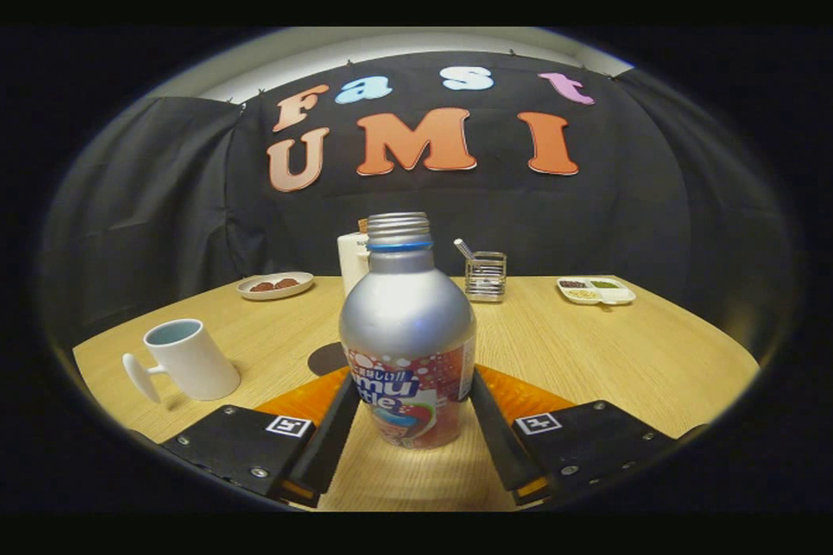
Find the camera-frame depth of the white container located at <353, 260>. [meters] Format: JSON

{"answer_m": 0.474}

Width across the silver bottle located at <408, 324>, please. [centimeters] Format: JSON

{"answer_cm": 6.2}

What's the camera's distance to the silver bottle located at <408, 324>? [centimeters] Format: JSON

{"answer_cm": 10.2}

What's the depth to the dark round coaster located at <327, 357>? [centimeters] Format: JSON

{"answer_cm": 30.3}

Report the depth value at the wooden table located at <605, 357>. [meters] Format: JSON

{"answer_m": 0.236}

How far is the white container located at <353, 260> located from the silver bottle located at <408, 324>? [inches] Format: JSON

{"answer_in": 15.4}

